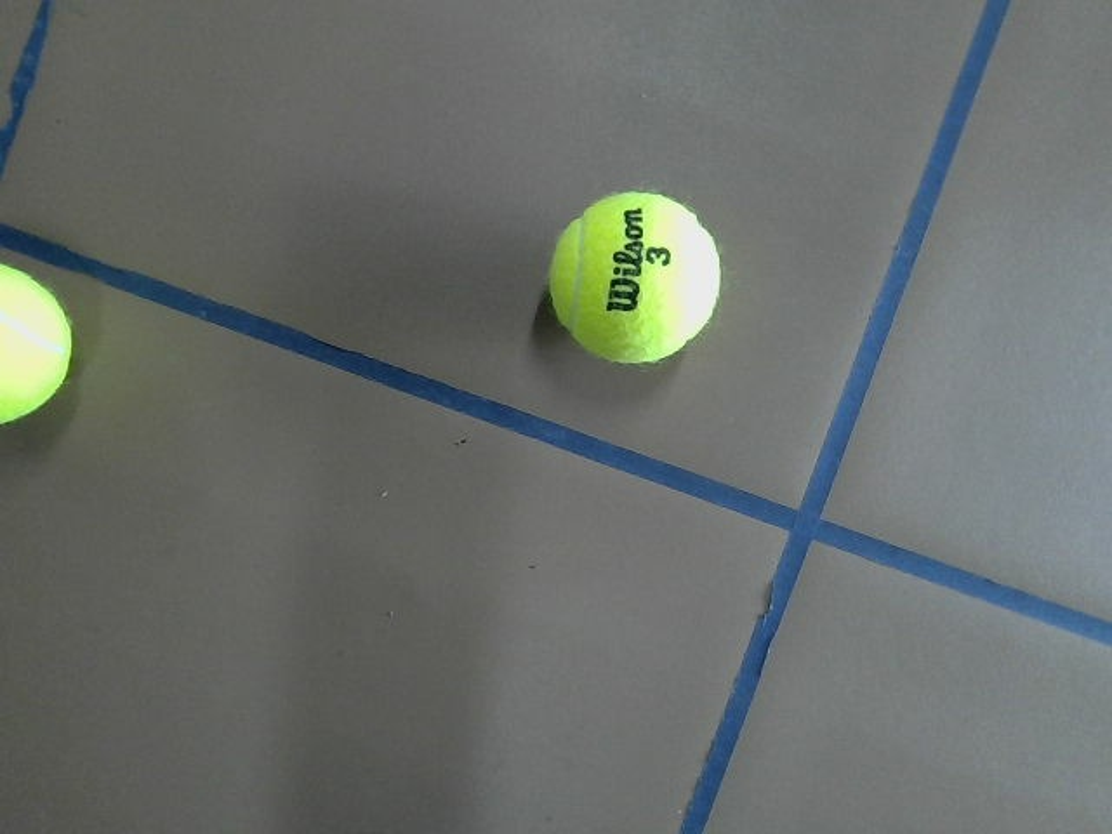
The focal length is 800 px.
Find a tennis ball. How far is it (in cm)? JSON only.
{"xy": [635, 261], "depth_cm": 29.8}
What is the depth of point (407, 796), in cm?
36.5
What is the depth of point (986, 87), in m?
0.360
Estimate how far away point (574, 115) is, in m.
0.361
